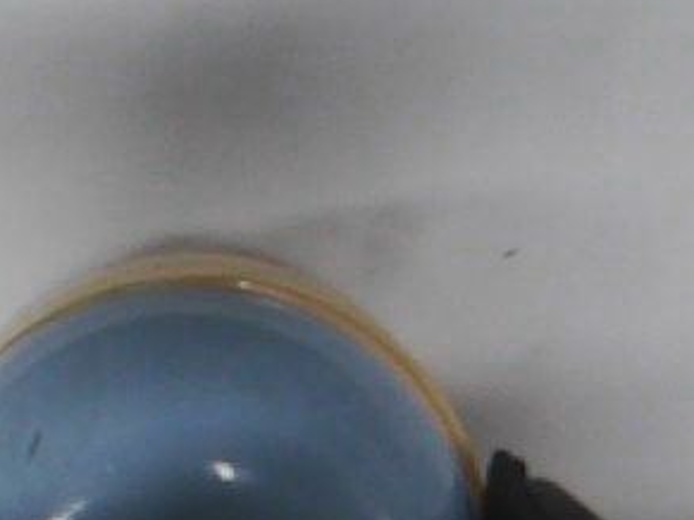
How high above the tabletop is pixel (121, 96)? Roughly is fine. approximately 0 mm
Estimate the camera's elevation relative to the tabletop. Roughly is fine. approximately 160 mm
